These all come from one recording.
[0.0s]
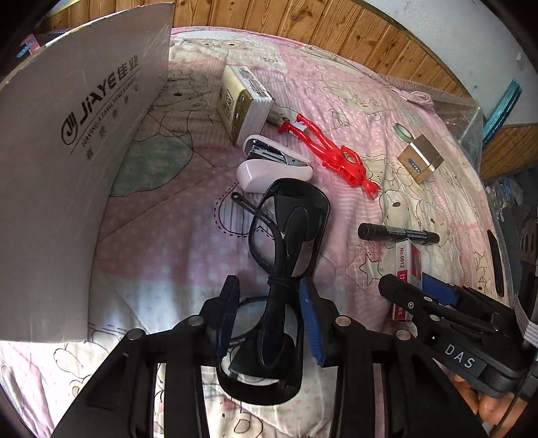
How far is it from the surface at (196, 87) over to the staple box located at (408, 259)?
about 30 centimeters

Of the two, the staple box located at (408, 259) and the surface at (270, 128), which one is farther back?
the surface at (270, 128)

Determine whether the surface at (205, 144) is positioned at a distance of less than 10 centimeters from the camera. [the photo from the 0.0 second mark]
no

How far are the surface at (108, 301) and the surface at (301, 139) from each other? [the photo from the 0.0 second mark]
about 22 centimeters

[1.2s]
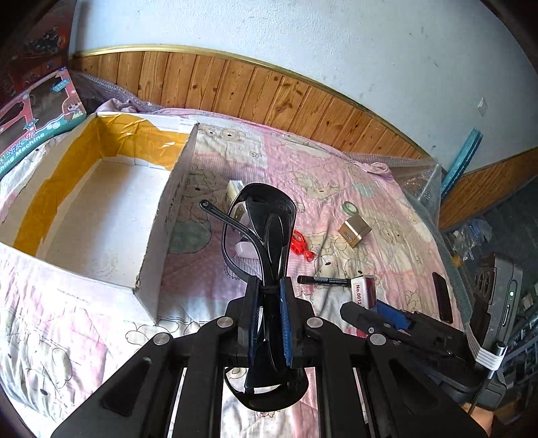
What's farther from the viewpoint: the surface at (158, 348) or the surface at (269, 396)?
the surface at (269, 396)

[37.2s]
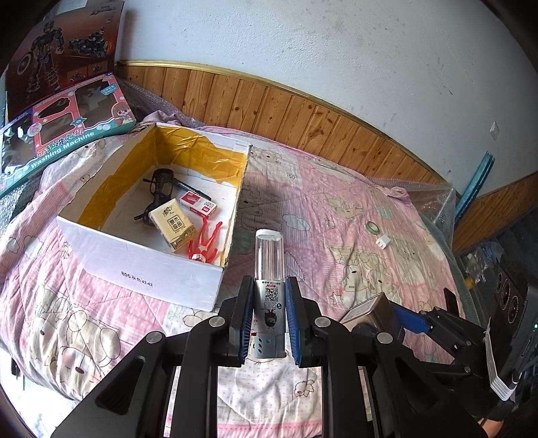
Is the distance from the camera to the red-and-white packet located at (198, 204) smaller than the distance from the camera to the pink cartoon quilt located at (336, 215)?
yes

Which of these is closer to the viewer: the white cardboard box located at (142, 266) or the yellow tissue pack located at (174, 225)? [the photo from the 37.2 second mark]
the white cardboard box

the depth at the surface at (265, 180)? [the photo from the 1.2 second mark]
about 47 centimeters

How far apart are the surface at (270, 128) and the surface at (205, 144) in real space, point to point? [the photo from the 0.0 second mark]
about 7 centimeters

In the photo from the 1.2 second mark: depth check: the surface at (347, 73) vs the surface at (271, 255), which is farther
the surface at (347, 73)

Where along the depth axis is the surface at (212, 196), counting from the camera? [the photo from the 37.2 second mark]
about 44 centimeters

